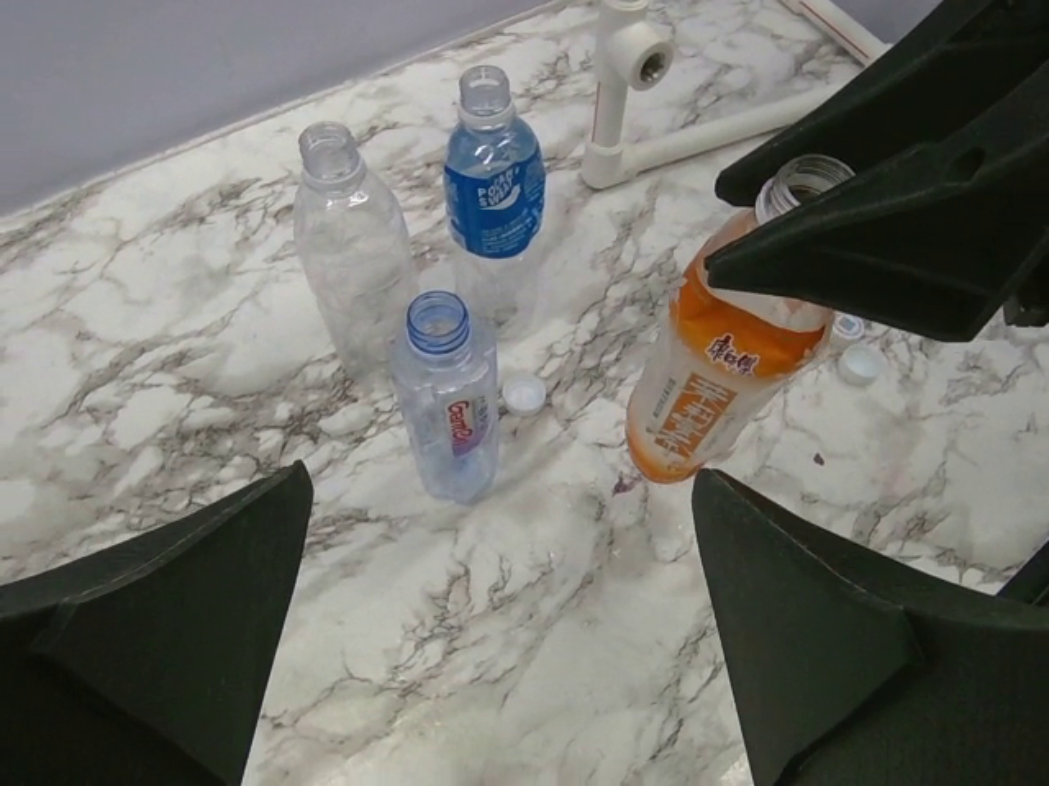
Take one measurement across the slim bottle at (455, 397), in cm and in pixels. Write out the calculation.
Physical size ≈ 5.0 cm
Edge pixels: (399, 397), (495, 397)
Size in the image = 495 − 399 = 96 px
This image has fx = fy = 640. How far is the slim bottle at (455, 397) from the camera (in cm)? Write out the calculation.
Distance = focal length × physical size ÷ size in the image = 640 × 5.0 ÷ 96 = 33.3 cm
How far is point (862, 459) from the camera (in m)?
0.478
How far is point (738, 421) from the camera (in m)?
0.287
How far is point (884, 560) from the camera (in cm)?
9.2
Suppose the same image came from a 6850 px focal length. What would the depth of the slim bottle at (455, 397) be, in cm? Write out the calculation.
Distance = focal length × physical size ÷ size in the image = 6850 × 5.0 ÷ 96 = 356.8 cm
